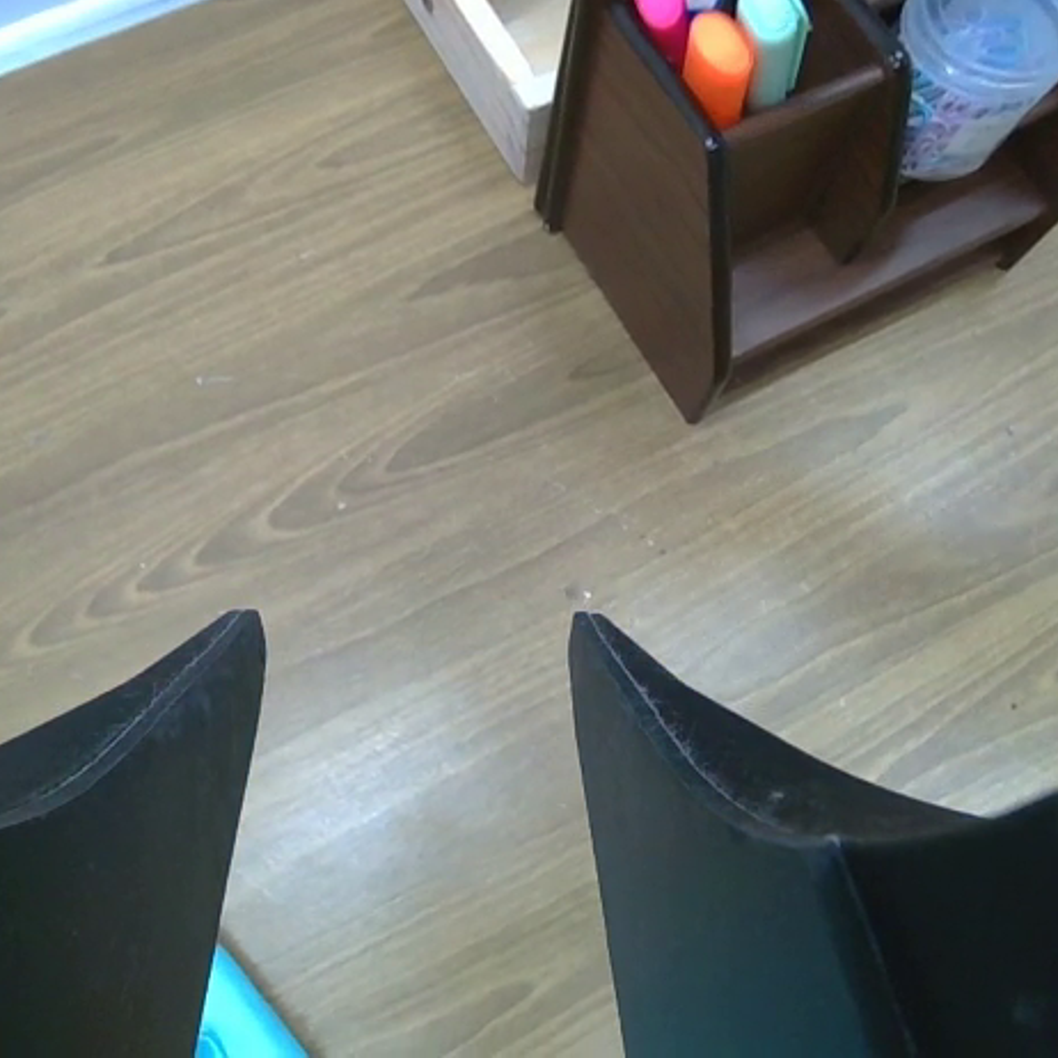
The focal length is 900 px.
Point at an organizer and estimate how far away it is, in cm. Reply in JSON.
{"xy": [749, 239], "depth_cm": 38.1}
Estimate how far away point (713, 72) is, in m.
0.290
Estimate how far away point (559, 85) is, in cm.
36.5
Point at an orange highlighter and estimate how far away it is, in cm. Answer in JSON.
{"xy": [717, 49], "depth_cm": 28.6}
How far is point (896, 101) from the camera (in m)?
0.314
